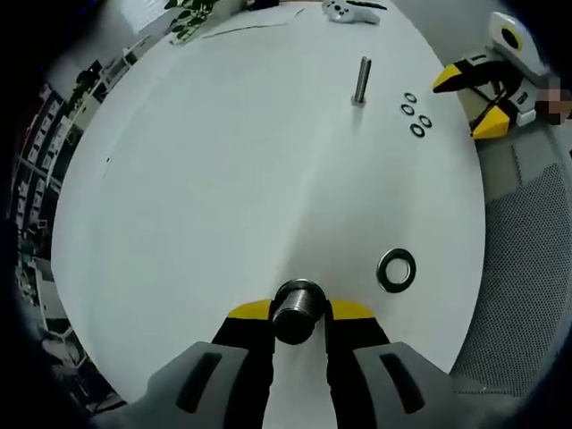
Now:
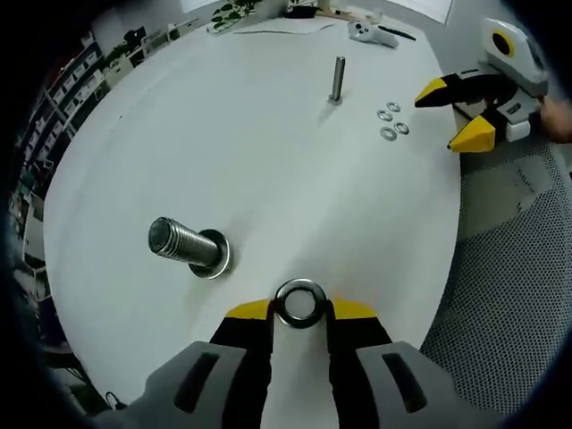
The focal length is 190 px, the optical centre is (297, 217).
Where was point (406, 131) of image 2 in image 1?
[429, 124]
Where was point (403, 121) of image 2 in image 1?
[423, 113]
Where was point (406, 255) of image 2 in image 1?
[454, 244]
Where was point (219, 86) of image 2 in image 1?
[220, 100]
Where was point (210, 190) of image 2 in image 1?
[270, 229]
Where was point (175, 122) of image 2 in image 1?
[185, 154]
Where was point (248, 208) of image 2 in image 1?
[320, 240]
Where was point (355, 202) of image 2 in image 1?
[411, 209]
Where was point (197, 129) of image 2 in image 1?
[218, 158]
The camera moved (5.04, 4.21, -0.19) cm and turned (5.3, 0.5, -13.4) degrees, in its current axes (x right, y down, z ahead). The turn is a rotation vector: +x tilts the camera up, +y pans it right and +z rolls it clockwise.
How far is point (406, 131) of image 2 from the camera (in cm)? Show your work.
Match in image 1: (429, 124)
Lens distortion: too large to triangulate
Estimated depth ≈ 17.7 cm
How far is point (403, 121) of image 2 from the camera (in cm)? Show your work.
Match in image 1: (423, 113)
Lens distortion: too large to triangulate
Estimated depth ≈ 18.3 cm
